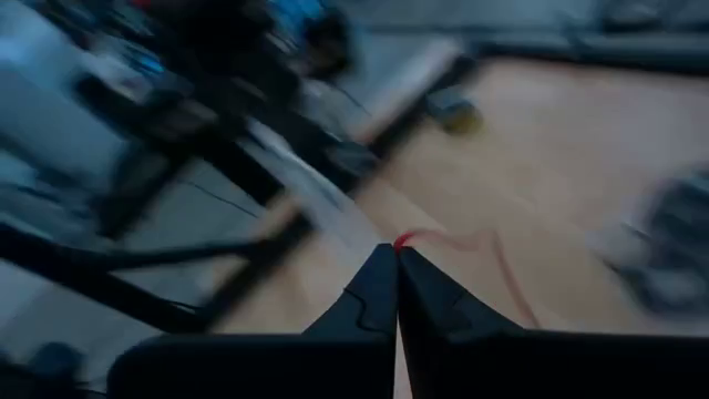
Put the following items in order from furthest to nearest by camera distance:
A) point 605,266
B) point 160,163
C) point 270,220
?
point 160,163 > point 270,220 > point 605,266

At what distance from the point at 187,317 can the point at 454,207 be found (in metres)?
0.489

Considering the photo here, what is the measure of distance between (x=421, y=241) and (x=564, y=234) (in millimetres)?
170

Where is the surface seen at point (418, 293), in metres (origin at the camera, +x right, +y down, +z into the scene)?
(0.012, 0.019, 0.074)

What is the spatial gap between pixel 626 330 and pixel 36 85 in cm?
523.6

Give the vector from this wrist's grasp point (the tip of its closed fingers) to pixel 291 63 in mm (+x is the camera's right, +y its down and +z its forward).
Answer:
(-64, -129, 181)

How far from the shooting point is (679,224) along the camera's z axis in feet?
1.027

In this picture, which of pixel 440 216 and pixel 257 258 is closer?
pixel 440 216

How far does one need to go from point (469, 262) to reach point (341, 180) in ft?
0.951

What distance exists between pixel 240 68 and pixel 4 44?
5129 mm

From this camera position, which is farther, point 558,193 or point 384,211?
point 384,211

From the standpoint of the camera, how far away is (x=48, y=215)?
3.831 m

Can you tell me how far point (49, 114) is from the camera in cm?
390.1

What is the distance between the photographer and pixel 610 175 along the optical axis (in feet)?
1.247

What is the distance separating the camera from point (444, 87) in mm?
659

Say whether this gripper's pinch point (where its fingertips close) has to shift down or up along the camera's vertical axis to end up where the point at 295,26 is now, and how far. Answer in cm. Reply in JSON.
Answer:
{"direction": "up", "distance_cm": 15.4}

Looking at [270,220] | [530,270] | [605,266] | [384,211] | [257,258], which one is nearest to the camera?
[605,266]

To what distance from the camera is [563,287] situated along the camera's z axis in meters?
0.340

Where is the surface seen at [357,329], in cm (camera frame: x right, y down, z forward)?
(0.0, 2.2, 6.0)

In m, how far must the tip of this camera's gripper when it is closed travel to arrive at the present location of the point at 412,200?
0.435

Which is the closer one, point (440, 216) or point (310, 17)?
point (310, 17)

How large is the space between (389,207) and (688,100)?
0.371 meters

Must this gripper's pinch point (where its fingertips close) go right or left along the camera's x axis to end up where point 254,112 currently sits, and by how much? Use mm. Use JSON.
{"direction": "left", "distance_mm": 90}

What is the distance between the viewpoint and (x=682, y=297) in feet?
0.912

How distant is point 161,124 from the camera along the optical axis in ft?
0.932

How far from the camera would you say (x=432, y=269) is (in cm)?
8.6

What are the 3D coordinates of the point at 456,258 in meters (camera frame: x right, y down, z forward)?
(0.118, 0.069, 0.429)
